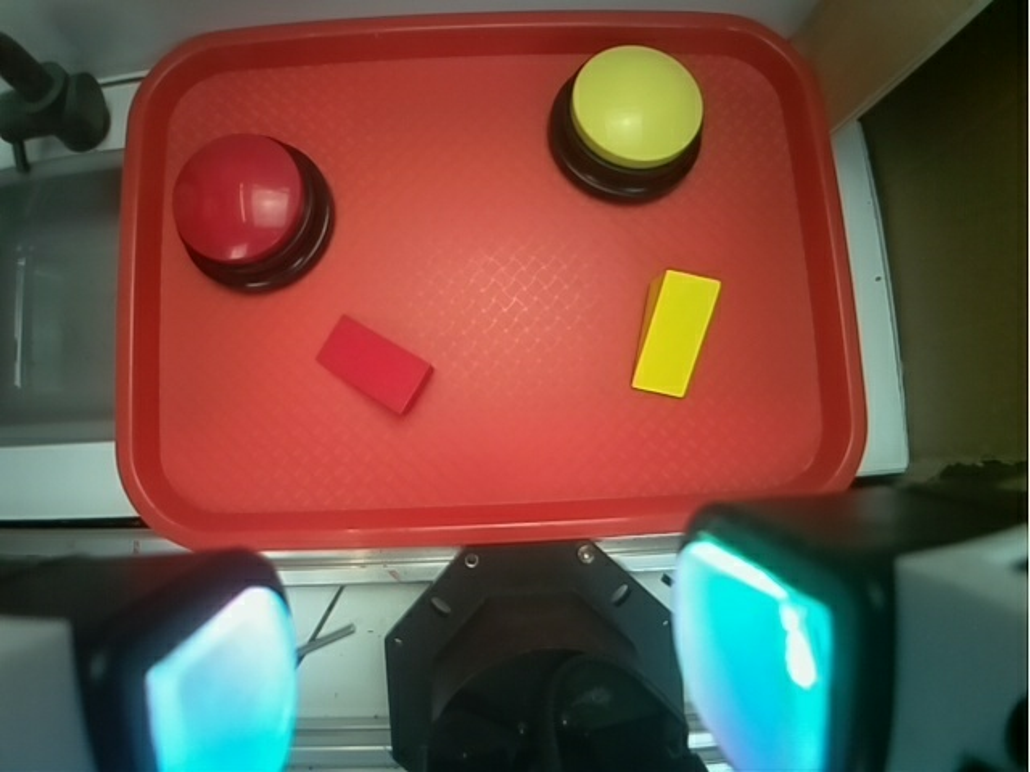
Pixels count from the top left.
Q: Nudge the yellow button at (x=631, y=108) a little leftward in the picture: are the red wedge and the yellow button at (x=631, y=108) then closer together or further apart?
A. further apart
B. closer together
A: B. closer together
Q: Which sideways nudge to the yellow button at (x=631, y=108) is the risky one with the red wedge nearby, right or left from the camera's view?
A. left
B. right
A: A. left
